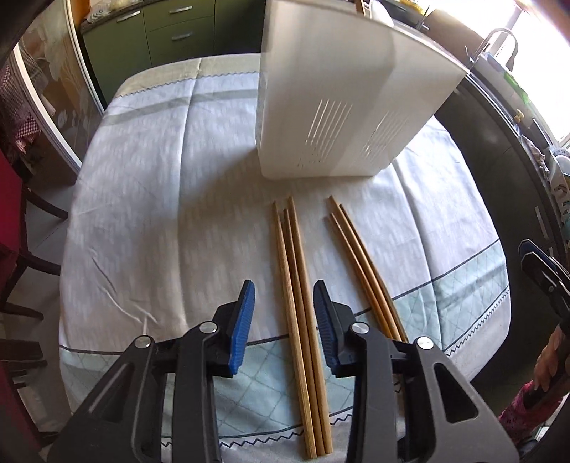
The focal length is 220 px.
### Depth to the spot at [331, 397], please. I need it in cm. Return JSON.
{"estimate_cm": 14.0}

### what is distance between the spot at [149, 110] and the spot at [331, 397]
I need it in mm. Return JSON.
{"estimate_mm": 375}

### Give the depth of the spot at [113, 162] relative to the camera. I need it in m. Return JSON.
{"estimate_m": 0.182}

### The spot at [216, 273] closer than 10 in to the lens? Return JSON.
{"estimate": true}

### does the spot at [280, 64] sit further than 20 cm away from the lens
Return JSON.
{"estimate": false}

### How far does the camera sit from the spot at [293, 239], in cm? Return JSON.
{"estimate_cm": 18.1}

